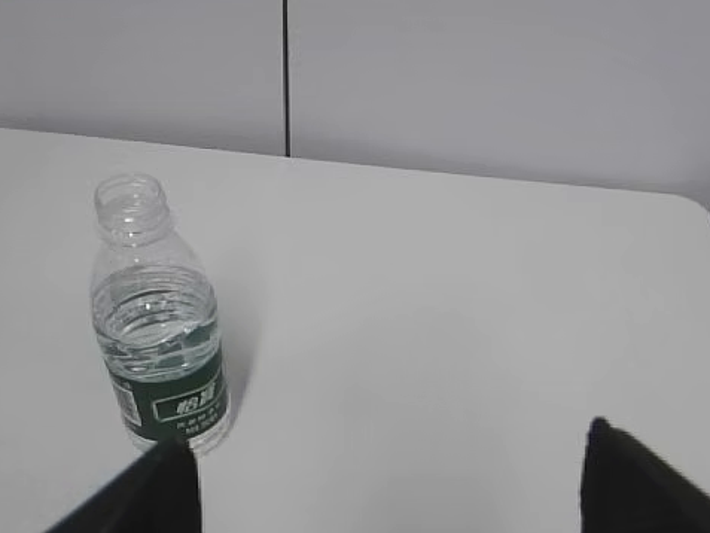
From this vantage point, how far off is the bottle?
(a) 704 millimeters
(b) 342 millimeters
(c) 1447 millimeters
(d) 166 millimeters
b
how far left-right is the bottle relative to the hand
(a) right by 108 millimeters
(b) left by 108 millimeters
b
